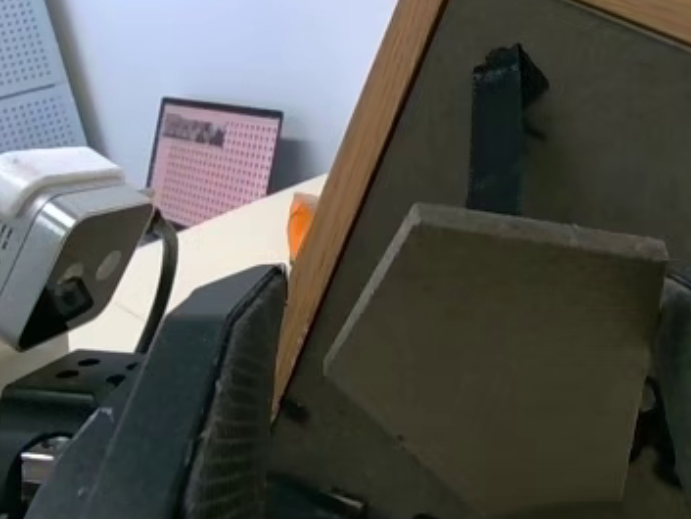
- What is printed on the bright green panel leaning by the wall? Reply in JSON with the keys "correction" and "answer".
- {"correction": "The panel is pink, not bright green.", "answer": "Rows of small dark marks, with a dark greyish picture or band near the top."}
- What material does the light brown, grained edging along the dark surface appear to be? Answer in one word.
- Wood
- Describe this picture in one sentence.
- A close view from a gripper shows a flat grey-brown slab with angled edges over a dark wood-edged surface, with a silver camera-like device on the left and a pink printed panel in a dark frame against a pale wall behind.
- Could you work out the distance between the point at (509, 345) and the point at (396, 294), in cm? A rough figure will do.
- 2cm
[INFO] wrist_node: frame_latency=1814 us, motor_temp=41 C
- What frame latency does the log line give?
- 1814 us
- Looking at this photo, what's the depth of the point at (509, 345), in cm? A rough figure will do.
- 11cm
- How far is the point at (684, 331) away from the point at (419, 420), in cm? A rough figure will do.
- 6cm
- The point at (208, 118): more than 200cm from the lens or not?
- no
